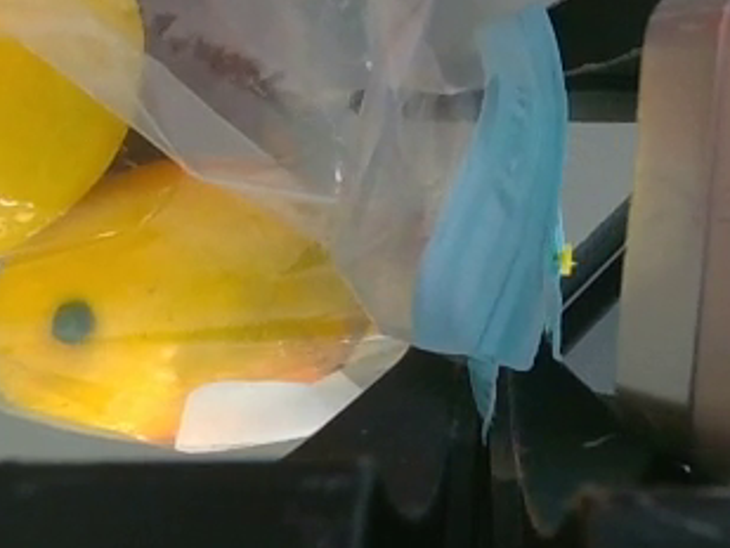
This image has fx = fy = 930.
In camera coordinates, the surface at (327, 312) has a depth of 6.4 inches.
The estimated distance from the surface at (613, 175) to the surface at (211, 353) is 9.9 inches.
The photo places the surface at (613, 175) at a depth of 14.7 inches.
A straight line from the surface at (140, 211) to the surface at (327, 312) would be 1.5 inches long.
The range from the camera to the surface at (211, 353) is 6.5 inches.
